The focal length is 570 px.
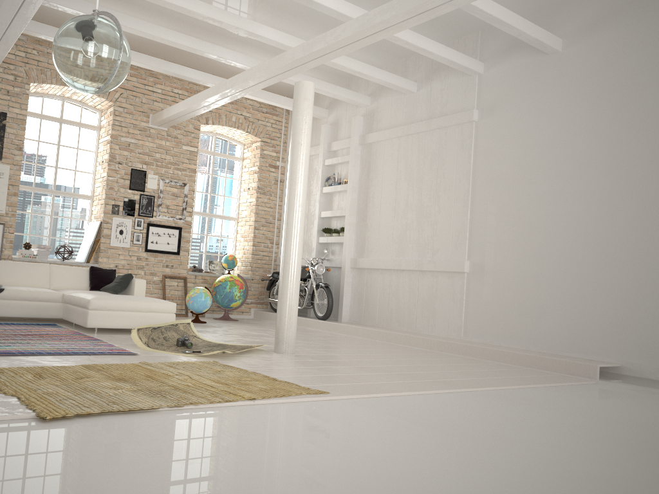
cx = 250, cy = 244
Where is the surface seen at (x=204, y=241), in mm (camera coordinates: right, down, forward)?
(-965, -53, 12008)

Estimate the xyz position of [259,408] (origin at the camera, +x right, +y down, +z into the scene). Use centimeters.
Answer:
(6, 105, 368)

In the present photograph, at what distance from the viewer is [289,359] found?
19.6 ft

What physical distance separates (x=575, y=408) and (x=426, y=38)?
5.20 m

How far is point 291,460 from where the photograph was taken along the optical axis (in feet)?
8.66

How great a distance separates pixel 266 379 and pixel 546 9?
6.57m

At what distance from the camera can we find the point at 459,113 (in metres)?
8.66

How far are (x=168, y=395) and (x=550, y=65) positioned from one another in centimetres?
686

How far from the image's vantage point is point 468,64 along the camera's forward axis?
8.28 metres

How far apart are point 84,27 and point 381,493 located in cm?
306

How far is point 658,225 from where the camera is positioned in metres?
6.38

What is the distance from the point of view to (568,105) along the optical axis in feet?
24.1

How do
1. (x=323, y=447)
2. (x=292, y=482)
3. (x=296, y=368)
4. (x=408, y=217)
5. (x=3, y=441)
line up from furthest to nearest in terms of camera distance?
(x=408, y=217)
(x=296, y=368)
(x=323, y=447)
(x=3, y=441)
(x=292, y=482)

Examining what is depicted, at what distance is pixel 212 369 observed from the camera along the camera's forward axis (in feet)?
16.0

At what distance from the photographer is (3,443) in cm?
255

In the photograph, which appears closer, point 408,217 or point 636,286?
point 636,286

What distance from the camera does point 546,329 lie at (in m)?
7.30

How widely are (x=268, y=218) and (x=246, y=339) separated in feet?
15.8

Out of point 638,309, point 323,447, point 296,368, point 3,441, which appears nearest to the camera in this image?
point 3,441

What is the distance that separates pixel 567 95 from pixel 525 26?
1085 mm

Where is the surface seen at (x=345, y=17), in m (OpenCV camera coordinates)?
(1.17, -2.79, 7.06)

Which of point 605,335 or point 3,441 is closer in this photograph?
point 3,441

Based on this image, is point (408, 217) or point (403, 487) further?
point (408, 217)
